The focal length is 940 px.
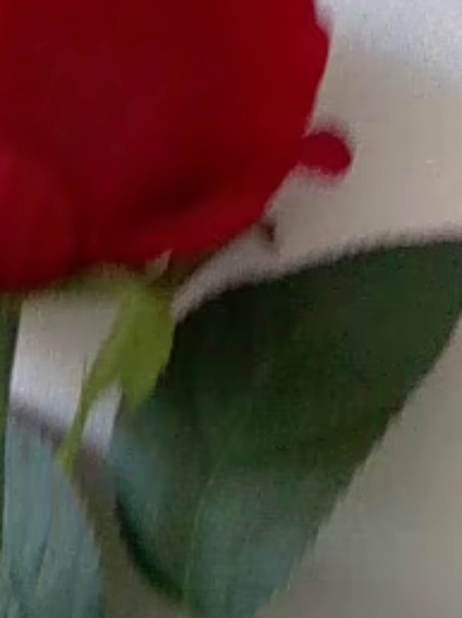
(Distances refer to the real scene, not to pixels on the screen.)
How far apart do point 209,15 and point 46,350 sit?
72 mm

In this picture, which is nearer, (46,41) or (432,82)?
(46,41)

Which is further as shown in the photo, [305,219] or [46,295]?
[305,219]

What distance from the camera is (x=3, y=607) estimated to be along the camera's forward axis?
0.135 metres

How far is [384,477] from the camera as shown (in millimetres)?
147

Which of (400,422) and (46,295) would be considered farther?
(400,422)

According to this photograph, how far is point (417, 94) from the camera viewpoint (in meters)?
0.153

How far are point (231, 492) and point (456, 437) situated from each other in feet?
0.135

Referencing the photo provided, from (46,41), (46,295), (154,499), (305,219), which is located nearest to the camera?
(46,41)

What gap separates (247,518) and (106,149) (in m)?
0.053

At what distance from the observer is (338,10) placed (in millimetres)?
155

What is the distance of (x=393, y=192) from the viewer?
0.152 m

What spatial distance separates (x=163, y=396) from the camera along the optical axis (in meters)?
0.135

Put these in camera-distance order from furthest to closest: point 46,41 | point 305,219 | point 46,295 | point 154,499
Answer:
point 305,219
point 154,499
point 46,295
point 46,41

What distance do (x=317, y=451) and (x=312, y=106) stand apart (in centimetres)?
4.5

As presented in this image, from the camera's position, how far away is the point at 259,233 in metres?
0.152

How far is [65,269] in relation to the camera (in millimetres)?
107

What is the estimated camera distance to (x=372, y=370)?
13.0cm

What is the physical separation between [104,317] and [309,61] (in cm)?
6.3

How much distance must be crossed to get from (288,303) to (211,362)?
0.015m

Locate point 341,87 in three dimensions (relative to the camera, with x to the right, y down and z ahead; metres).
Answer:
(0.018, -0.037, 0.154)

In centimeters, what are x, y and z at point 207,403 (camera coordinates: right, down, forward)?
(-0.3, 1.3, 13.2)

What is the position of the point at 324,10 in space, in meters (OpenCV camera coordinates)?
(0.016, -0.051, 0.155)
